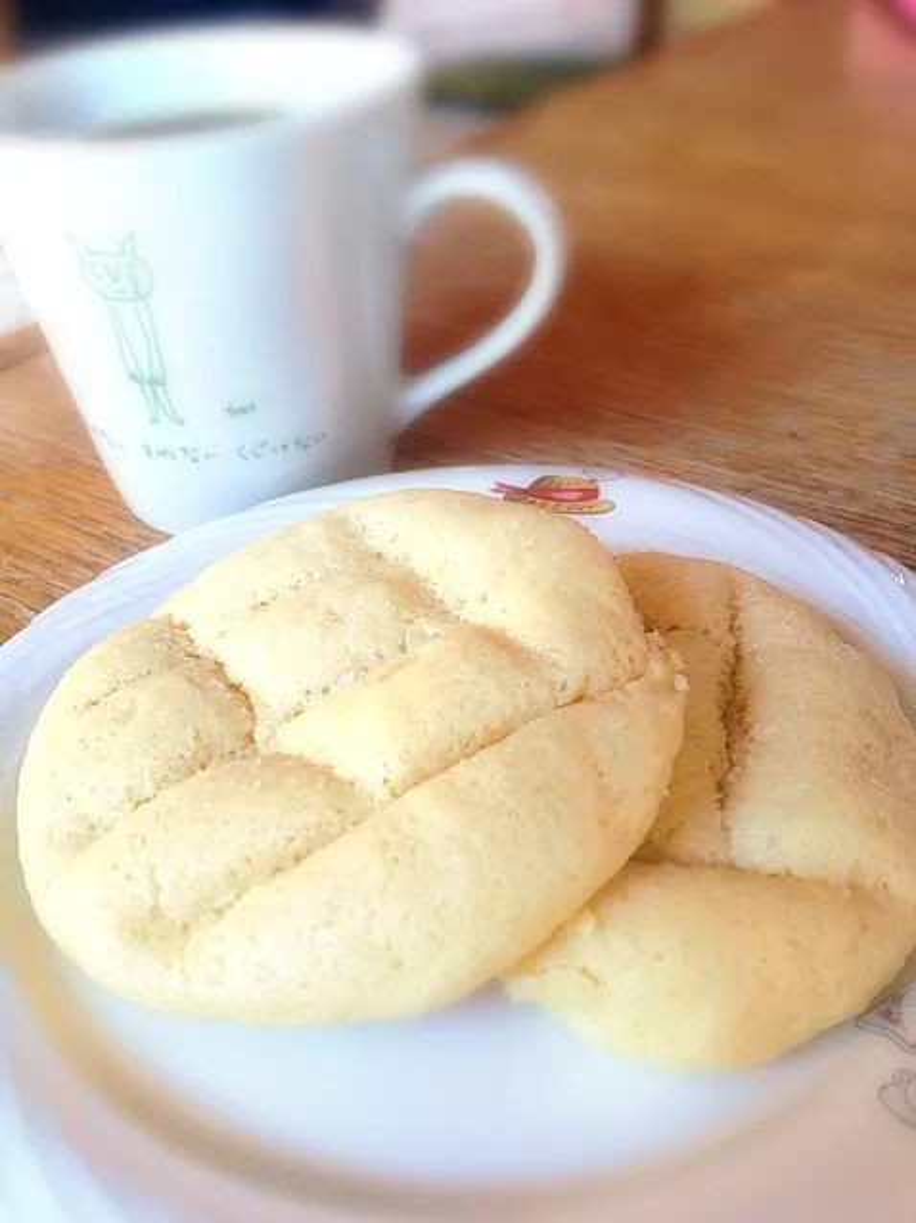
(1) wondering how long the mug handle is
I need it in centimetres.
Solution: 6
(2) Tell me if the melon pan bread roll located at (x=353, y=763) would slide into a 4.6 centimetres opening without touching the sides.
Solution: no
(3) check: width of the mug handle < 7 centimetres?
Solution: yes
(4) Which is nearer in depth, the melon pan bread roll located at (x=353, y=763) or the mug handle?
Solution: melon pan bread roll
